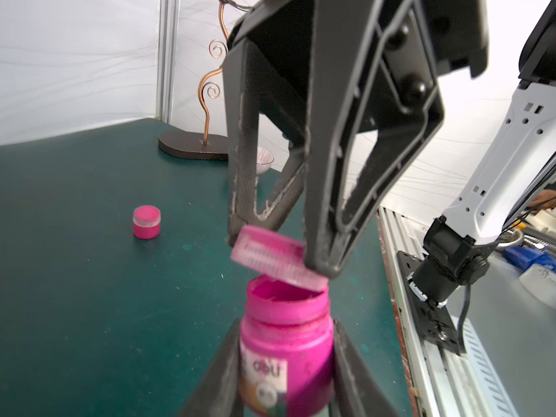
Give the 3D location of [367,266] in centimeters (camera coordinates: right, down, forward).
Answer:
(17.3, 10.4, 44.7)

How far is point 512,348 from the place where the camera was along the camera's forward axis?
0.382 metres

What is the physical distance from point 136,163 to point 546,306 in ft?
3.165

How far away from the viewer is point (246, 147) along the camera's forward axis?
9.2cm

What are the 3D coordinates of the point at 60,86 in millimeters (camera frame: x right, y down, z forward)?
(-423, -224, 472)

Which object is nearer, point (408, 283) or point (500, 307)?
point (408, 283)

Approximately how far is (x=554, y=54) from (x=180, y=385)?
52.4 cm

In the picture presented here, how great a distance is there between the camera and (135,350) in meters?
0.237

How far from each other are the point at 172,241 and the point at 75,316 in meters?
0.132

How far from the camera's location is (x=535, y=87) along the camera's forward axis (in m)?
0.265

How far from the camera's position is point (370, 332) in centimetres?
33.1

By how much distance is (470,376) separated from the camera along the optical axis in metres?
0.317

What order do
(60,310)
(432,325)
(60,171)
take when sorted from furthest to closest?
(60,171)
(432,325)
(60,310)

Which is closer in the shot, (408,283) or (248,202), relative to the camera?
(248,202)

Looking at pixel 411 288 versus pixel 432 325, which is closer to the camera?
pixel 432 325

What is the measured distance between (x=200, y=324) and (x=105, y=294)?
0.108m

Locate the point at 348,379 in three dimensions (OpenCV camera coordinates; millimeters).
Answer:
(21, 48, 70)

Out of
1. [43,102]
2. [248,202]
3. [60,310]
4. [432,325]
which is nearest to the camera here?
[248,202]

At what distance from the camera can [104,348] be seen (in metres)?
0.232

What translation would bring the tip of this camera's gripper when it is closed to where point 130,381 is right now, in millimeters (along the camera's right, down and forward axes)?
(-135, 96, 122)

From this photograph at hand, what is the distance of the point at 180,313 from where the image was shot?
277 mm

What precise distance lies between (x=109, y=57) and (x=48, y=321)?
1.771ft

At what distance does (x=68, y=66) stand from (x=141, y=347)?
0.529 metres

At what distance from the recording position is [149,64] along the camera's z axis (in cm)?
64.6

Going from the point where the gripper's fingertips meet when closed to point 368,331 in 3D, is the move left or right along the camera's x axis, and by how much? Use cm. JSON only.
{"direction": "right", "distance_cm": 12.4}

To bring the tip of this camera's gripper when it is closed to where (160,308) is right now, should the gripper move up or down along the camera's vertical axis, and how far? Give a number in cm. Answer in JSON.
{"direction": "down", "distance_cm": 5.8}

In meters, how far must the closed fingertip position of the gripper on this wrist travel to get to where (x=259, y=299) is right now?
0.032
